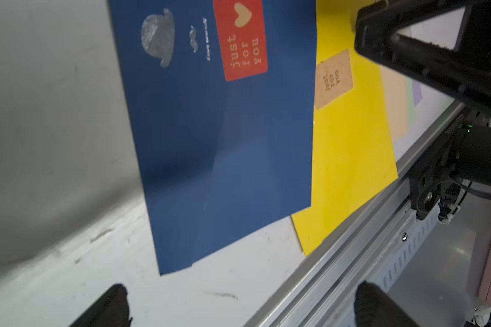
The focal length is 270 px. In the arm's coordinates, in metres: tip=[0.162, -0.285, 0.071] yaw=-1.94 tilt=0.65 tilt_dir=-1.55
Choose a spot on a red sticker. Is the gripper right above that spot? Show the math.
Red sticker: pixel (239, 35)
Where the gripper would land: (180, 220)
Gap right in the image: about 0.038 m
Gap up in the image: about 0.090 m
Image right, in the arm's axes = (cos(yaw), sin(yaw)) = (cos(-1.94), sin(-1.94)) = (-0.361, -0.933)
Image up, in the arm's axes = (-sin(yaw), cos(yaw)) = (0.933, -0.361)
Move = gap right * image right + gap up * image up = 0.038 * (-0.361, -0.933) + 0.090 * (0.933, -0.361) = (0.070, -0.068) m
Target = tip + move = (0.162, -0.285) + (0.070, -0.068) = (0.232, -0.353) m
Length of the move = sqrt(0.070^2 + (-0.068)^2) = 0.098 m
Lined up (within 0.02 m)? 0.098 >= 0.02, so no
